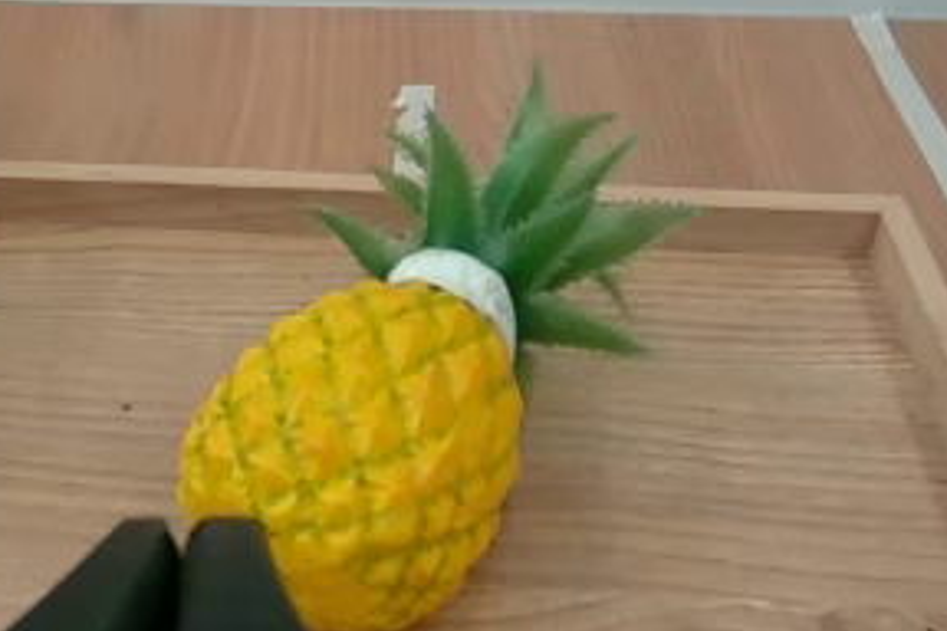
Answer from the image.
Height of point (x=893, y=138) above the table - 0 mm.
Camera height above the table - 218 mm.
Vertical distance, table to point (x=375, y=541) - 52 mm.
